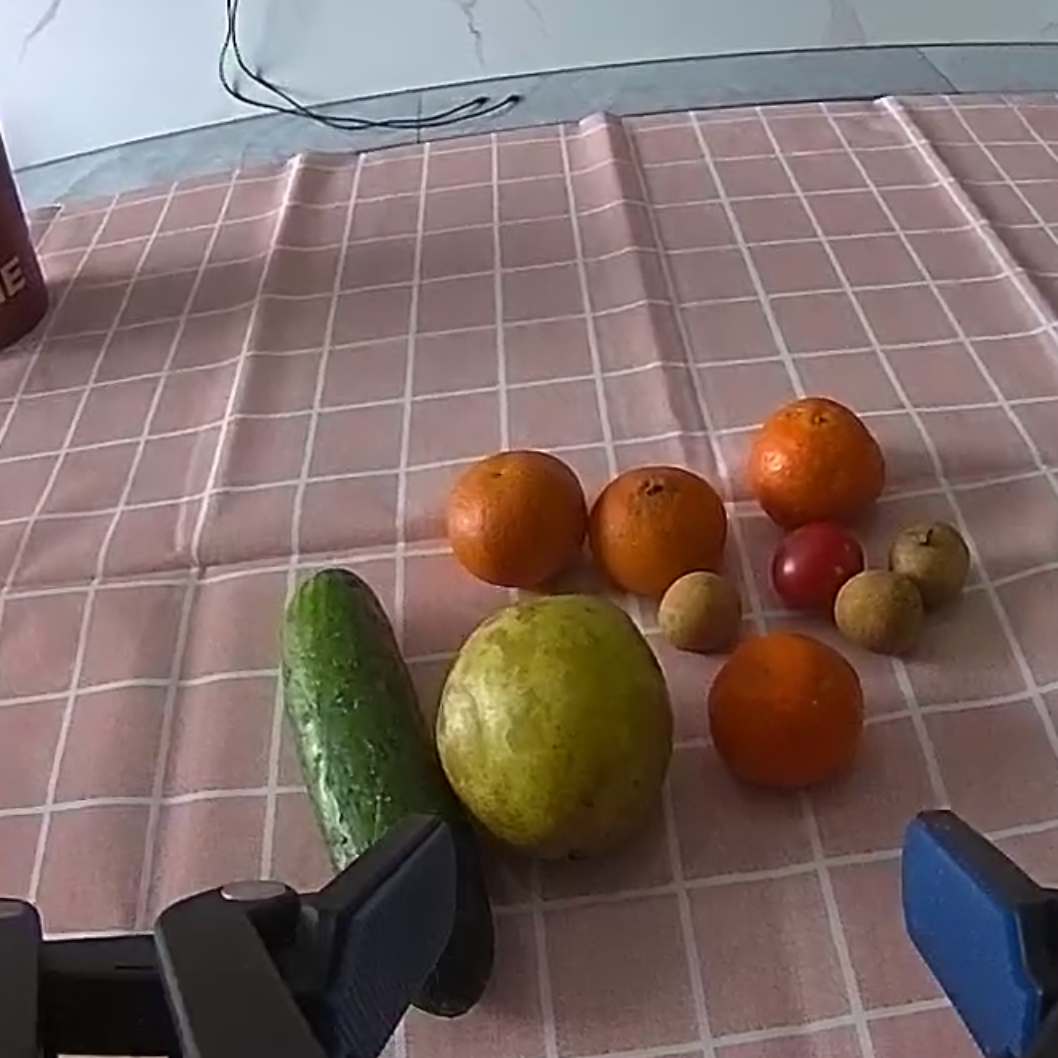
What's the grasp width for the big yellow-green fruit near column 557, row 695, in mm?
Around 59 millimetres across.

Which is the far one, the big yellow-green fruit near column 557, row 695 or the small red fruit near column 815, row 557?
The small red fruit, by depth.

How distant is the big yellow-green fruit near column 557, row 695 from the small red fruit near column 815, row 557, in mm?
Looks like 112 millimetres.

